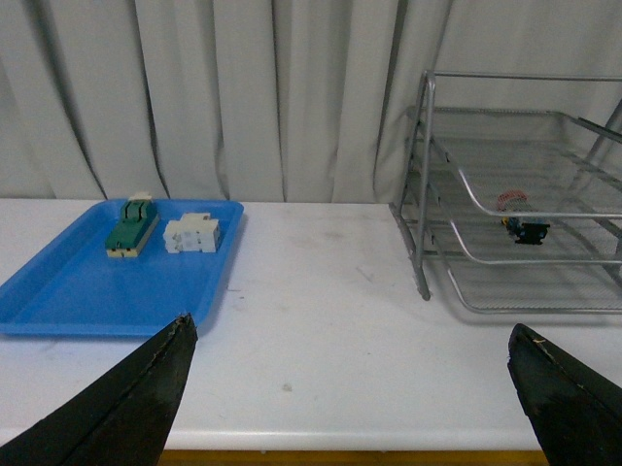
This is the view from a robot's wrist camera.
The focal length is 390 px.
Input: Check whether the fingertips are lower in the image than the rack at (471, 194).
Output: Yes.
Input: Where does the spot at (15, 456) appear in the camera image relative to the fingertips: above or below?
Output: Below.
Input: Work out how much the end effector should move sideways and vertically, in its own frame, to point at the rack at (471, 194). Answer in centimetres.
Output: Right by 15 centimetres, then down by 9 centimetres.
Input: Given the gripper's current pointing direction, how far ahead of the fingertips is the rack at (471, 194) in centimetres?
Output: 28 centimetres.
